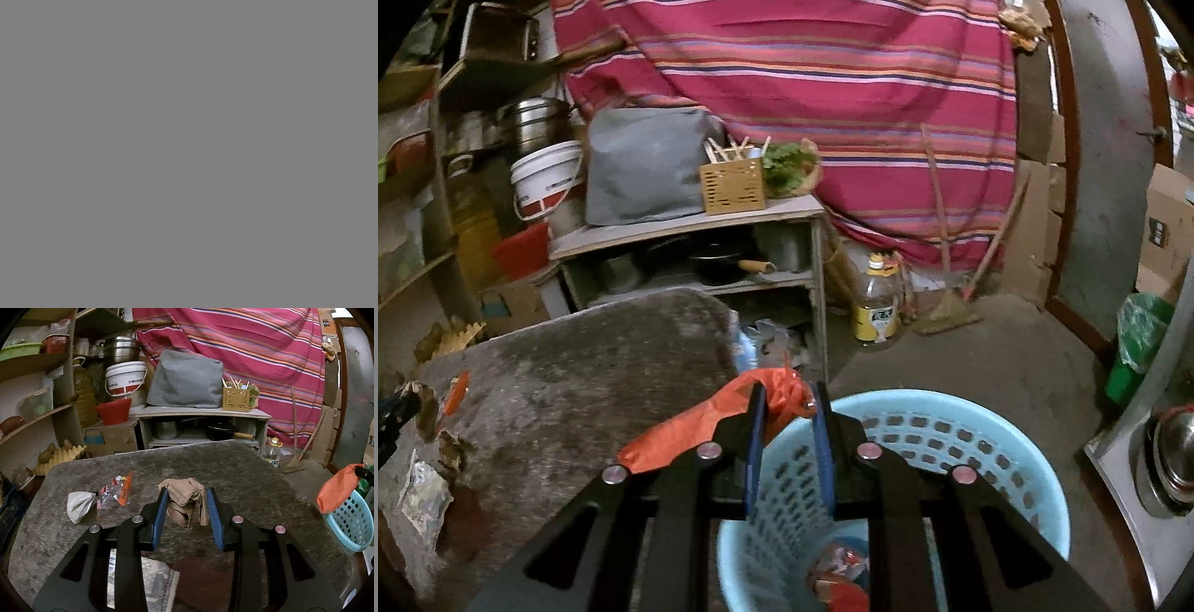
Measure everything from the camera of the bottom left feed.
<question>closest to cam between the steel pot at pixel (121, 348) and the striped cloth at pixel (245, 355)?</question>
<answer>steel pot</answer>
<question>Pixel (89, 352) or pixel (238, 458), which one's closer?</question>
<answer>pixel (238, 458)</answer>
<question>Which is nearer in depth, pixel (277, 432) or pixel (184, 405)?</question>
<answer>pixel (184, 405)</answer>
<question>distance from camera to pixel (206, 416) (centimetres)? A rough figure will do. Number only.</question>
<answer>88</answer>
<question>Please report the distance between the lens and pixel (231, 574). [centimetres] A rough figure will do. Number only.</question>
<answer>14</answer>
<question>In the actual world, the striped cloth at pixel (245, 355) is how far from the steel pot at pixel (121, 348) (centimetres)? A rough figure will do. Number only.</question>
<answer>90</answer>
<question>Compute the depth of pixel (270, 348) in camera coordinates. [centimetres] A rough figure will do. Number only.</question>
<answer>79</answer>
